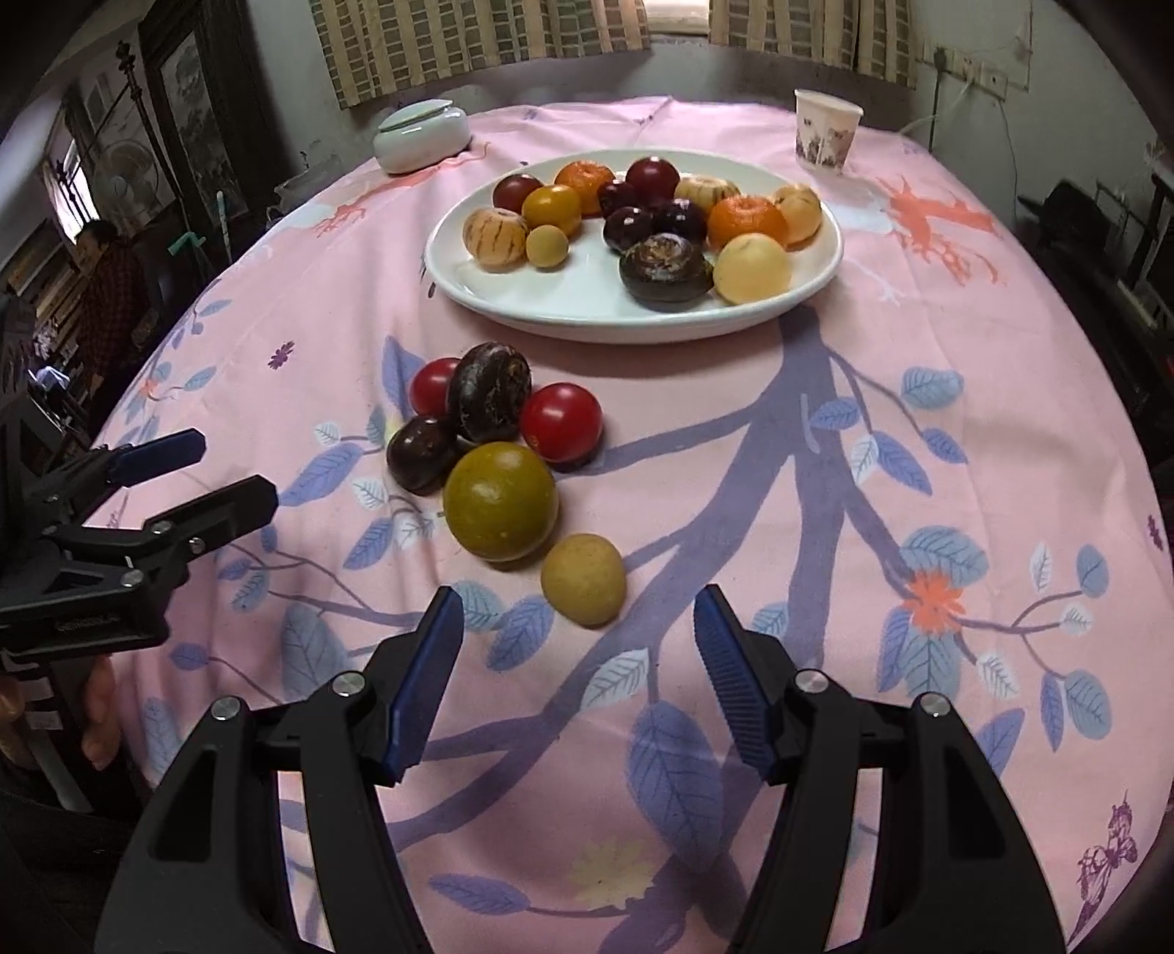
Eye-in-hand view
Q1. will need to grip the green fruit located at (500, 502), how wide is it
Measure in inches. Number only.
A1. 1.5

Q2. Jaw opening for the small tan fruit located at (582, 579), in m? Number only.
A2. 0.027

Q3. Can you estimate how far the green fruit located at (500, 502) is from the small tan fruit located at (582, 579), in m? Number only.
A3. 0.034

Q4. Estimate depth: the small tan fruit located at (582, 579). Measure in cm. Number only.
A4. 12.9

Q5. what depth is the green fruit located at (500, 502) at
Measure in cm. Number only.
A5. 13.7

